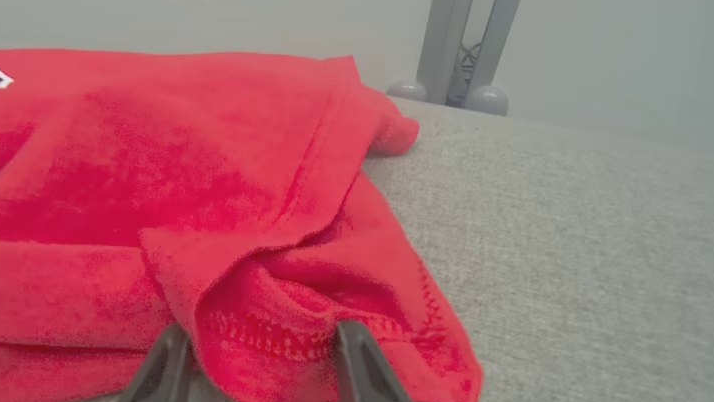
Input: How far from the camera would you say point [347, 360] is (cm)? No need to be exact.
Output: 9 centimeters
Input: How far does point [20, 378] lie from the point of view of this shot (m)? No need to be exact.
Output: 0.09 meters
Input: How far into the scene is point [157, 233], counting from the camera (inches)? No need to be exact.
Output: 5 inches
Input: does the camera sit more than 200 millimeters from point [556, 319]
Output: no
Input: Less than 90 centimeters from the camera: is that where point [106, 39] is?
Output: yes
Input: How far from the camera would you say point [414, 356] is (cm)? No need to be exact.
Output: 11 centimeters
